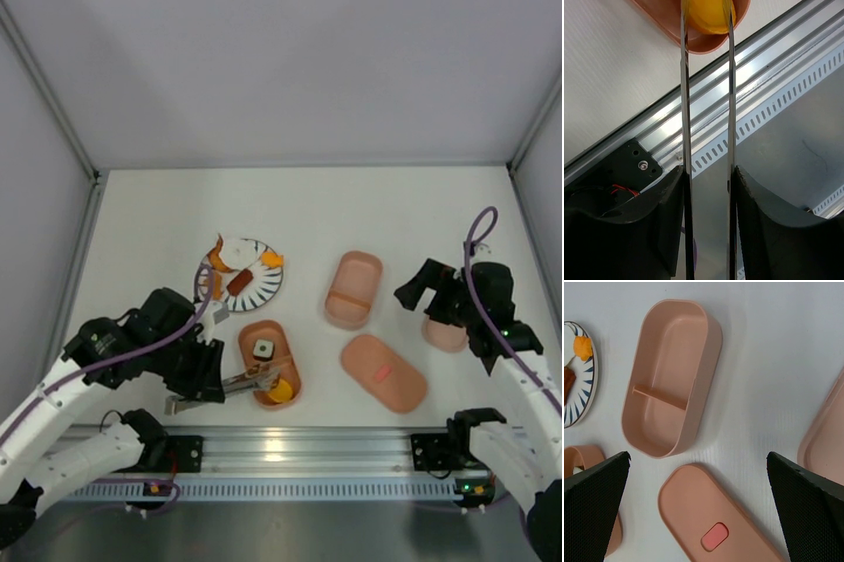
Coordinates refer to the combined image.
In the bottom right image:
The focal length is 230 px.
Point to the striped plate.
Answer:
(571, 413)

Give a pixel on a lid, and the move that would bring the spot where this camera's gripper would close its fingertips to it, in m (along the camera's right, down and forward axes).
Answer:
[708,515], offset (0.010, 0.094, 0.131)

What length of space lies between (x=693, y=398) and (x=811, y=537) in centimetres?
18.8

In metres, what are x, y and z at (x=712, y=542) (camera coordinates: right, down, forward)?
(0.010, 0.147, 0.277)

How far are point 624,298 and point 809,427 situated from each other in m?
0.34

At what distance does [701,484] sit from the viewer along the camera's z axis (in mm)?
284

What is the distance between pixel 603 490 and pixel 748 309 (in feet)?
0.81

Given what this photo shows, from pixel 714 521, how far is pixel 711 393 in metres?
0.16

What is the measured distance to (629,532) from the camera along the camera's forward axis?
1.179 ft

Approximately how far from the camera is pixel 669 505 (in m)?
0.31

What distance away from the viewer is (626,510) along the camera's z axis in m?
0.36

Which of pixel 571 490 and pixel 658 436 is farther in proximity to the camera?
pixel 658 436

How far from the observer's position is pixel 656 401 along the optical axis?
0.33 meters

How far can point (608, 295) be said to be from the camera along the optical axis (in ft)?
1.28

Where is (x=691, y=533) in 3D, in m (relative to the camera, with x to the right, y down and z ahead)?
(-0.016, 0.144, 0.292)

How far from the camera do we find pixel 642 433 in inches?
12.87

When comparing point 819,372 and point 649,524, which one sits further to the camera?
point 649,524

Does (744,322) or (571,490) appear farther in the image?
(744,322)

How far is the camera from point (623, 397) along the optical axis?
36.7 cm
